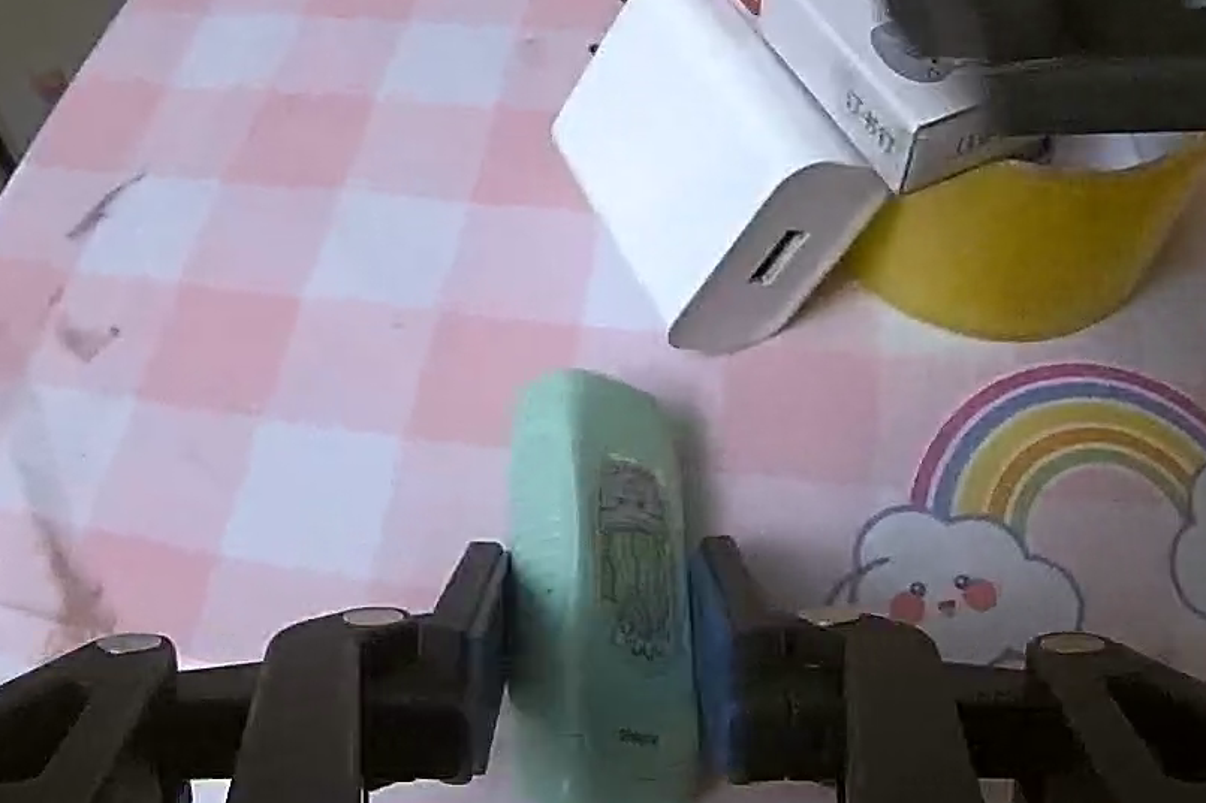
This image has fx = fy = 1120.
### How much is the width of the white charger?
2.2 inches

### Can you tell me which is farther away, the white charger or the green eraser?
The white charger

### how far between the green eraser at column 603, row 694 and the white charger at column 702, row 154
3.4 inches

